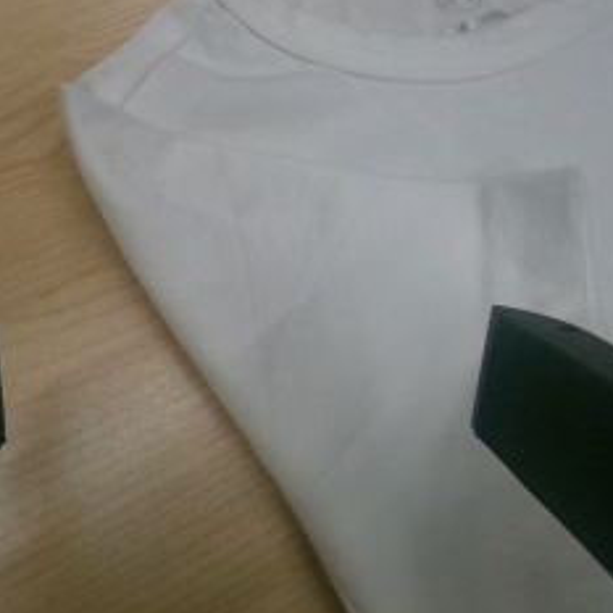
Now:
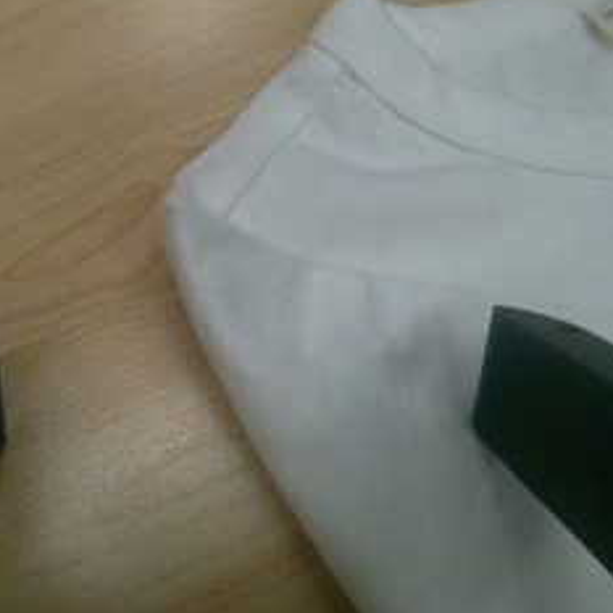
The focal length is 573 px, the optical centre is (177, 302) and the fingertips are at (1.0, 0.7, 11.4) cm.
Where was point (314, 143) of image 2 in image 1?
[189, 56]
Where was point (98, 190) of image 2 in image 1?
[21, 93]
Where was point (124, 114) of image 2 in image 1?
[43, 35]
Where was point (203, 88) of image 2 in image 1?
[107, 15]
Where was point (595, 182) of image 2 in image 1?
[402, 85]
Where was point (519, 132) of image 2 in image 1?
[349, 48]
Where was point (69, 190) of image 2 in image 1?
out of view
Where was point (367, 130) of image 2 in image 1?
[230, 46]
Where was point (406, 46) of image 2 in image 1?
out of view
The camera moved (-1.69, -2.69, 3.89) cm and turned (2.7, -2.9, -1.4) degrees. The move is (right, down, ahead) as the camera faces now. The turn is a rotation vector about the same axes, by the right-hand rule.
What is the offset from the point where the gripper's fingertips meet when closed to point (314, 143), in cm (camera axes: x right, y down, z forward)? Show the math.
Match in image 1: (189, 56)
Lens distortion: small
With the camera's turn undone = (189, 56) rotated by (-2.7, 2.9, 1.4) degrees = (223, 87)
Parallax in x = 223 - 314 = -91 px
Pixels from centre = 223 - 177 = 46 px
Depth = (focal length * move right - pixels from centre * move ahead) / parallax = (573 * (-1.69) - 46 * 3.89) / (-91) = (-968.37 - 178.94) / (-91) = -1147.31 / (-91) = 12.6 cm
Right of the camera = (x - centre x) * depth / focal length = (314 - 177) * 12.6 / 573 = 3.0 cm
Down from the camera = (y - centre y) * depth / focal length = (143 - 302) * 12.6 / 573 = -3.5 cm
Offset = (right, down, depth) - fingertips = (3.0, -3.5, 12.6) - (1.0, 0.7, 11.4) = (2.0, -4.2, 1.2) cm
Would closing now pinch that exact spot? no
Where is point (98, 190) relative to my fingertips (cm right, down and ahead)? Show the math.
Match in image 1: (21, 93)
Lens distortion: small
With the camera's turn undone = (21, 93) rotated by (-2.7, 2.9, 1.4) degrees = (59, 122)
Parallax in y = 122 - 190 = -68 px
Pixels from centre = 122 - 302 = -180 px
Depth = (focal length * move down - pixels from centre * move ahead) / parallax = (573 * (-2.69) - (-180) * 3.89) / (-68) = (-1541.37 - (-700.2)) / (-68) = -841.17 / (-68) = 12.4 cm
Right of the camera = (x - centre x) * depth / focal length = (98 - 177) * 12.4 / 573 = -1.7 cm
Down from the camera = (y - centre y) * depth / focal length = (190 - 302) * 12.4 / 573 = -2.4 cm
Offset = (right, down, depth) - fingertips = (-1.7, -2.4, 12.4) - (1.0, 0.7, 11.4) = (-2.7, -3.1, 1.0) cm
Would closing now pinch that exact spot? no
